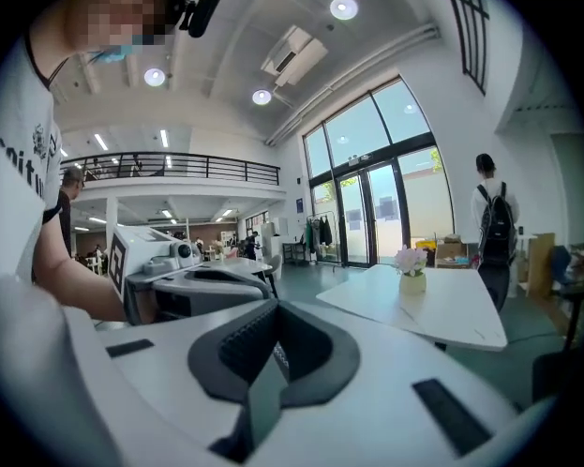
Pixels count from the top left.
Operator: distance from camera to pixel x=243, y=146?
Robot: 4.40 m
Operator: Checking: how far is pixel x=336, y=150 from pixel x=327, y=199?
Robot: 1.46 m
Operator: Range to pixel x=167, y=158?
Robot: 2.99 m
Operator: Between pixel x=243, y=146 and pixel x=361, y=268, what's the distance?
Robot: 5.42 m
